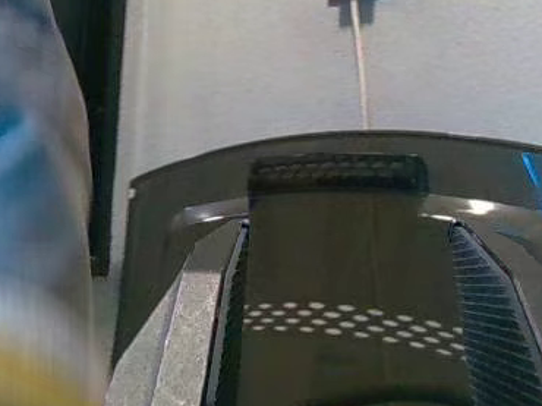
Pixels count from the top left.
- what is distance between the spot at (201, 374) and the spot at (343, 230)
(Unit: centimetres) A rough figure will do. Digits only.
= 38
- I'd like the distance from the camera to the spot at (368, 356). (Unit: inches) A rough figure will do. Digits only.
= 18
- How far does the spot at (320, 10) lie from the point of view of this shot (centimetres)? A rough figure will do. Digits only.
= 67
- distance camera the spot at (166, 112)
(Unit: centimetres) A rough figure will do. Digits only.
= 75
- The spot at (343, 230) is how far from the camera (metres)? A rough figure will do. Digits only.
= 0.45
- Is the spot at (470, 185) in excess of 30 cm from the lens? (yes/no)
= yes
